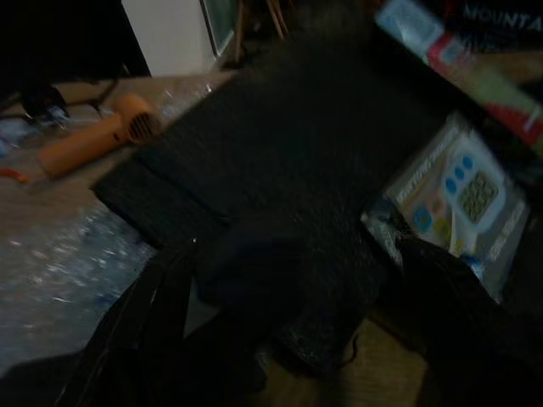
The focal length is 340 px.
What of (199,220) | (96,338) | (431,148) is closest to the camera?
(96,338)

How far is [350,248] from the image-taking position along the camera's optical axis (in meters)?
0.14

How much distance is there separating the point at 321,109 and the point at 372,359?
0.405 ft

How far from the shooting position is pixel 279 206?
147mm

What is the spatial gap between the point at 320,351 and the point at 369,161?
0.310 feet

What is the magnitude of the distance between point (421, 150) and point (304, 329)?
0.346 feet

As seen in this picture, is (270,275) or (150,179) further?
(150,179)

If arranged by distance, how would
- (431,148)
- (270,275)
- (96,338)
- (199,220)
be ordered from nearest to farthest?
1. (96,338)
2. (270,275)
3. (199,220)
4. (431,148)

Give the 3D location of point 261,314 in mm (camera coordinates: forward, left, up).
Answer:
(106, 3, -36)

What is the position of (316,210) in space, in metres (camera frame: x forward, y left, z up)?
(0.151, -0.020, -0.006)

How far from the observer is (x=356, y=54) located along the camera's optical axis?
0.21 metres

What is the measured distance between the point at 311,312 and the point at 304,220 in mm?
39

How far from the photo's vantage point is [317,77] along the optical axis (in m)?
0.19

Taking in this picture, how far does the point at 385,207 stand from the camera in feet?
0.50

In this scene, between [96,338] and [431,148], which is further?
[431,148]

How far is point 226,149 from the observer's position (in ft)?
0.51

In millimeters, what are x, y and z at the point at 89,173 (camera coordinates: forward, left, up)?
(321, 169, 23)

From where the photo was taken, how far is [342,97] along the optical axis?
19.2 cm

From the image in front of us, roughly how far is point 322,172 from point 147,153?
78mm

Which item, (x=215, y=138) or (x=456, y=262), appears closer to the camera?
(x=456, y=262)

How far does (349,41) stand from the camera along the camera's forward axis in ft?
0.71

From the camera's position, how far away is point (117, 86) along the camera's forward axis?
44.5cm

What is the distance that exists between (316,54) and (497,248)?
0.462 feet
